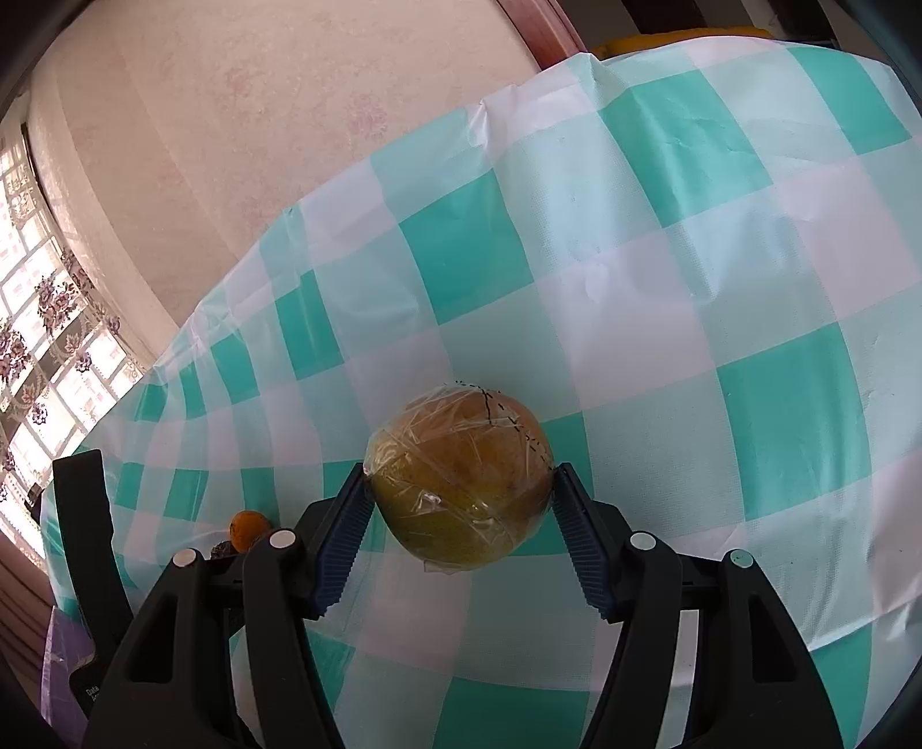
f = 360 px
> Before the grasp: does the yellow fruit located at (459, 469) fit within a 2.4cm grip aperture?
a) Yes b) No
b
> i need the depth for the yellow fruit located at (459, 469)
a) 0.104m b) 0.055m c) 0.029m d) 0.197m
a
